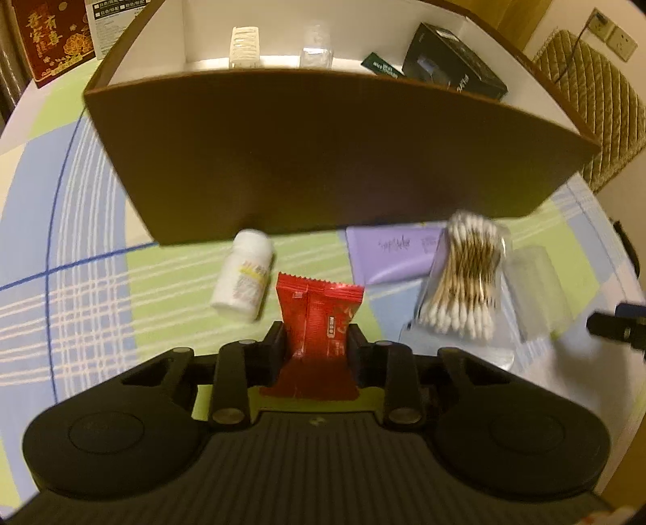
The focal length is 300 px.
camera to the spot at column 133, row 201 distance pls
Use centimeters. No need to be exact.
13 cm

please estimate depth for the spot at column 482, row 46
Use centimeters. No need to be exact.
25 cm

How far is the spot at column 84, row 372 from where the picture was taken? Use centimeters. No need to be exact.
13 cm

